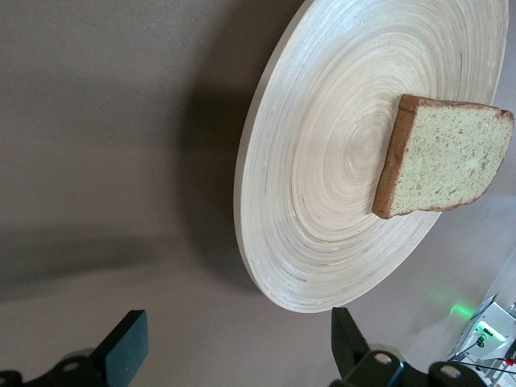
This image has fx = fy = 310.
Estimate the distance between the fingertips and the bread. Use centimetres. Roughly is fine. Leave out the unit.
25
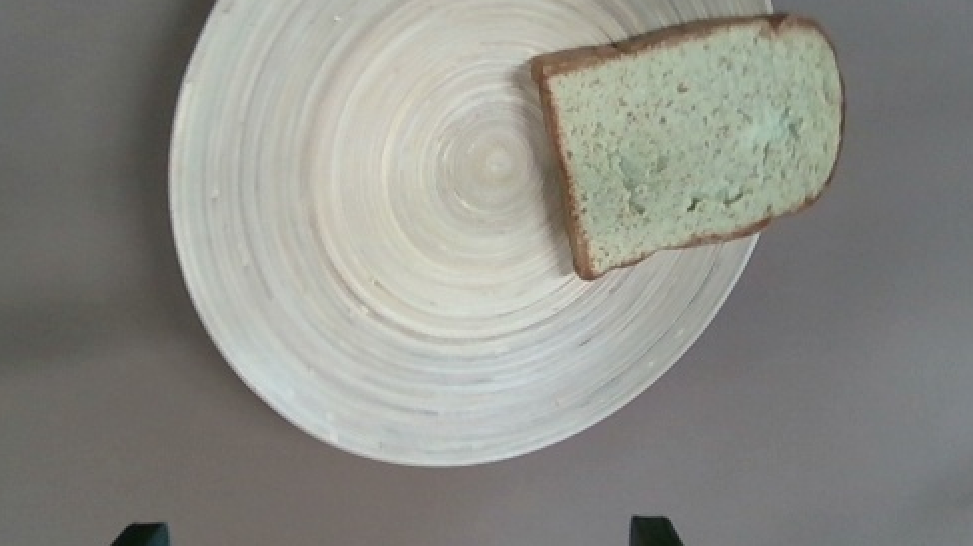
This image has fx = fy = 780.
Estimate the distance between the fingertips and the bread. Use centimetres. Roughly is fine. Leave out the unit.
27
